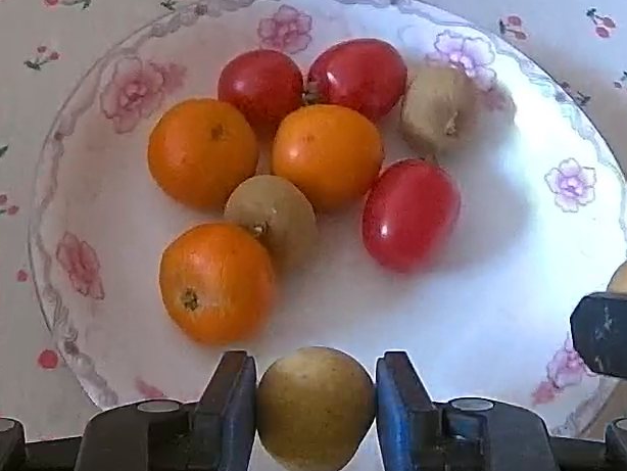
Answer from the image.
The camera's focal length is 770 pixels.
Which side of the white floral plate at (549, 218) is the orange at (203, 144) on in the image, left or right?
left
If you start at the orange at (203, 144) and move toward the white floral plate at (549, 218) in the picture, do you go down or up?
down
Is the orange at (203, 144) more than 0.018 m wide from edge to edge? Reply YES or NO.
YES
